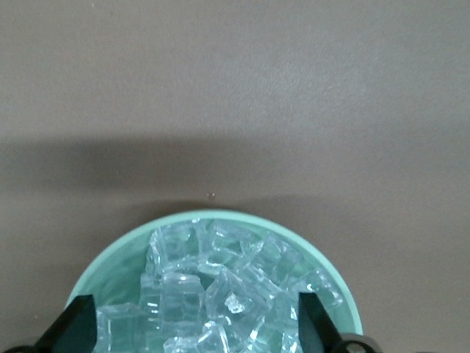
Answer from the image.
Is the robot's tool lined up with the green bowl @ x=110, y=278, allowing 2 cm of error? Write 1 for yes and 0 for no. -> 0
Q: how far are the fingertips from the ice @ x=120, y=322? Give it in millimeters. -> 40
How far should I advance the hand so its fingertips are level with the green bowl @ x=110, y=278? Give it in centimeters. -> 0.5
